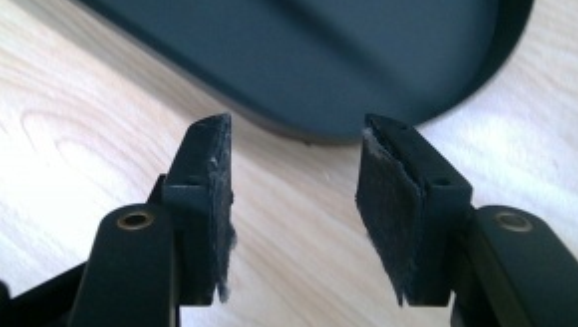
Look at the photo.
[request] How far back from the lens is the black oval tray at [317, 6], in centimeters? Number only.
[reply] 19.7
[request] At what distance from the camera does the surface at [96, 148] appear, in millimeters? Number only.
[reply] 189
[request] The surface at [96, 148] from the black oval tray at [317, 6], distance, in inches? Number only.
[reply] 4.7
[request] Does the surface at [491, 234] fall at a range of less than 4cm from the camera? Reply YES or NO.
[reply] NO
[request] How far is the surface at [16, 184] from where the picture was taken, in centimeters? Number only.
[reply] 18.6
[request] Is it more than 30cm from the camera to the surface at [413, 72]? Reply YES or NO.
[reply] NO
